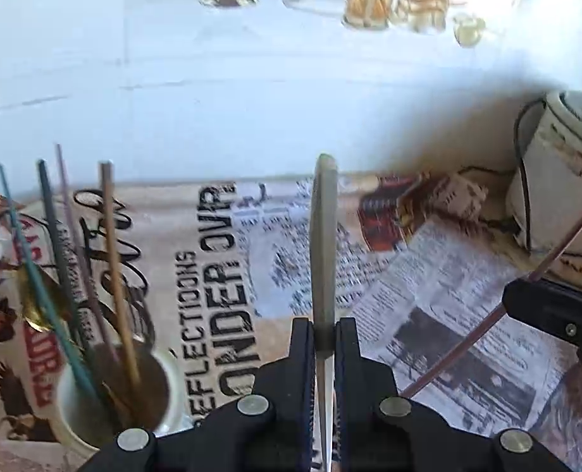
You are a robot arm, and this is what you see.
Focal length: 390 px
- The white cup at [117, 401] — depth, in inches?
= 9
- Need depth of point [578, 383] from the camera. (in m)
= 0.33
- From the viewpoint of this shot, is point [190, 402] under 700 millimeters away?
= Yes
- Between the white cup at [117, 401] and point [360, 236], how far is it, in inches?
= 13
